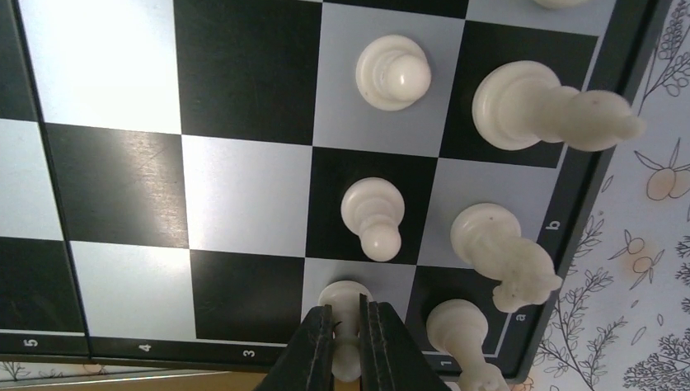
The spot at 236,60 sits 8.0 cm from the camera.
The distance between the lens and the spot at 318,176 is 9.0 cm.
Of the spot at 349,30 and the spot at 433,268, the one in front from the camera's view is the spot at 349,30.
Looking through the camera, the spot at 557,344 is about 13.5 cm away.
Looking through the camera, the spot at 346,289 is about 9.8 cm away.
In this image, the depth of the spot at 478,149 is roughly 8.9 cm.
